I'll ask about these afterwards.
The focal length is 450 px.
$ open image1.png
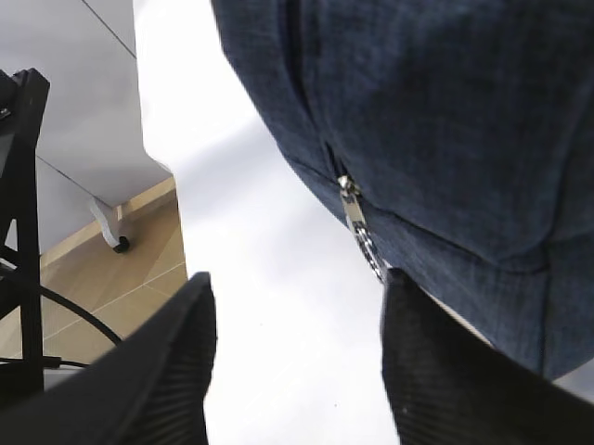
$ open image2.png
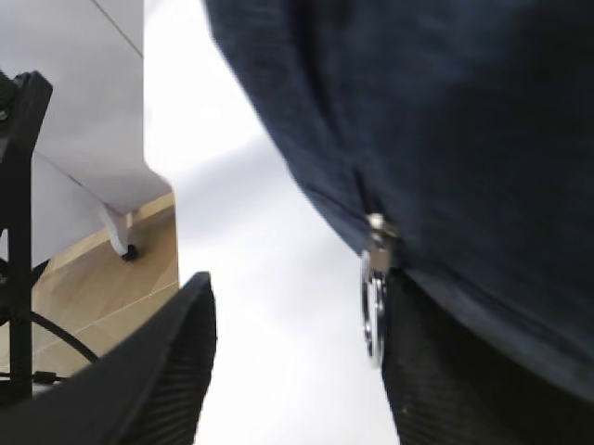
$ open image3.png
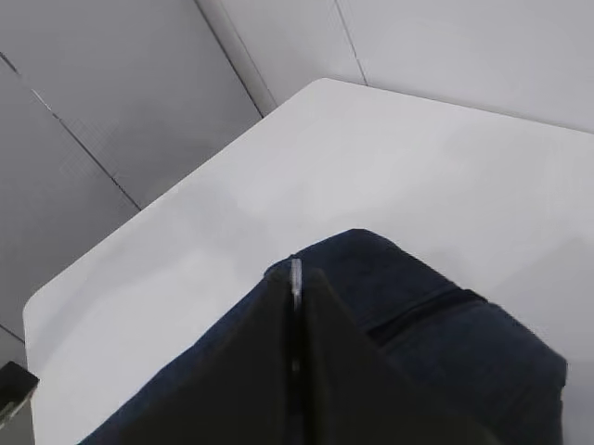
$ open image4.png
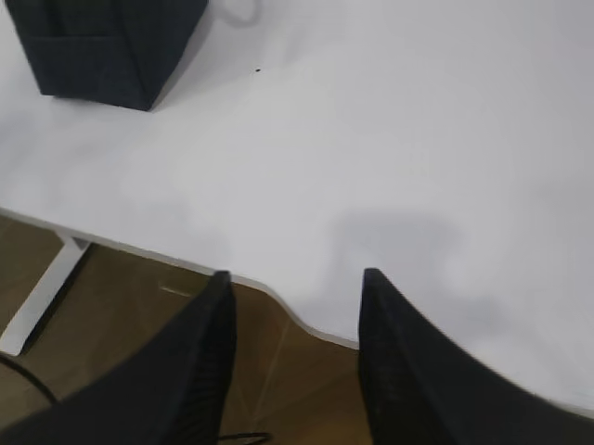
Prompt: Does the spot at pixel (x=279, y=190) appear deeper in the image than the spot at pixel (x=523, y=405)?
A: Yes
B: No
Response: A

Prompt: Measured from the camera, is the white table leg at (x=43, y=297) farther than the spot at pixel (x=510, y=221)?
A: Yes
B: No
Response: A

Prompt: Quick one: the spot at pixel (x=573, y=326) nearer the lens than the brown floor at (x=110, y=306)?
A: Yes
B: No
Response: A

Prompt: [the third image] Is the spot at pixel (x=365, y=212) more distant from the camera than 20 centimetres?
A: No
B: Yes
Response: B

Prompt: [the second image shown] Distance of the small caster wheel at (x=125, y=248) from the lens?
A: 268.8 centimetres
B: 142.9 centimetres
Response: B

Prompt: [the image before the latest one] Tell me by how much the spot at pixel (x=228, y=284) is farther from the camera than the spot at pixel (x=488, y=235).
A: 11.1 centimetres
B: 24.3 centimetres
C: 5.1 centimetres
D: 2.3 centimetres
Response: A

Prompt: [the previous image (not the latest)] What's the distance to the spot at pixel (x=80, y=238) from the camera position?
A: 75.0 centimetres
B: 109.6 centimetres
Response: B

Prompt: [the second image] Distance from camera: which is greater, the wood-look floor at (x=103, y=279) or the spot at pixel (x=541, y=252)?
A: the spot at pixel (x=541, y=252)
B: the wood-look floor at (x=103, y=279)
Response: B

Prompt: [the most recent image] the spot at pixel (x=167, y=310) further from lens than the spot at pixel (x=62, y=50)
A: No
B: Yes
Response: B

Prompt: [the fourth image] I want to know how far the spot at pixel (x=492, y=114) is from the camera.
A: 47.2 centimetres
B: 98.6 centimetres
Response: A

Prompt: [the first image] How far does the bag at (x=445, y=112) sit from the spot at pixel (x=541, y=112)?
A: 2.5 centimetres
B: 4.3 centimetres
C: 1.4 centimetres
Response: C

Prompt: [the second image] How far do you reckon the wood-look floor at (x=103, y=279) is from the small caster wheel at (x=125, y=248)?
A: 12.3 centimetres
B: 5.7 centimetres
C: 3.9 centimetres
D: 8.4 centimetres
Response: A

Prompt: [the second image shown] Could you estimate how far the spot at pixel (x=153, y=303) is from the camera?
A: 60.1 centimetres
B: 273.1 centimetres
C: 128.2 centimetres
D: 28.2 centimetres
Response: C

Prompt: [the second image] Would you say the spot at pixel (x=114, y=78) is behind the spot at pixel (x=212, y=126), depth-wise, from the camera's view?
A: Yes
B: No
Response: A

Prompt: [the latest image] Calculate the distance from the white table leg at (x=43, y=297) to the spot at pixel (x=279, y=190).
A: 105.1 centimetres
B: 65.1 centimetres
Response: A

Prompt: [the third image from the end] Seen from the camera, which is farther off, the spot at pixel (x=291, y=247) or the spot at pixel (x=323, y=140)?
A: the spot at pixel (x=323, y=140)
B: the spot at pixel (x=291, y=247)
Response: B

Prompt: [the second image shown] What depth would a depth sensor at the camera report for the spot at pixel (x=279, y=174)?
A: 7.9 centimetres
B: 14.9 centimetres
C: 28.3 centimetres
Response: C

